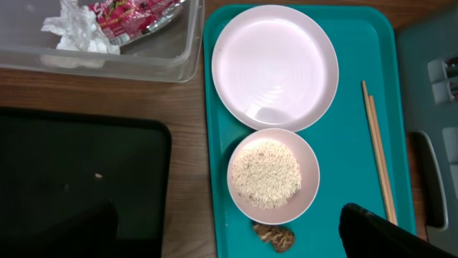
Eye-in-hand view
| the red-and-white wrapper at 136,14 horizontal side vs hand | Left |
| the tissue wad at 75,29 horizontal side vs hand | Left |
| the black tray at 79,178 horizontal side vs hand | Left |
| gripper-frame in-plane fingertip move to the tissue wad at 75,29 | Left by 180 mm, then up by 59 mm |
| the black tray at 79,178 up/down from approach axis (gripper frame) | Down by 119 mm |
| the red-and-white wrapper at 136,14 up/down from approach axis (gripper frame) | Up by 74 mm |
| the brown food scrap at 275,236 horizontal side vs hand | Right |
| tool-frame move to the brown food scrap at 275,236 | Right by 61 mm, then down by 187 mm, then forward by 140 mm |
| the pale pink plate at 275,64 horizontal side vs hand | Right |
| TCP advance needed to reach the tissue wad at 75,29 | 222 mm |
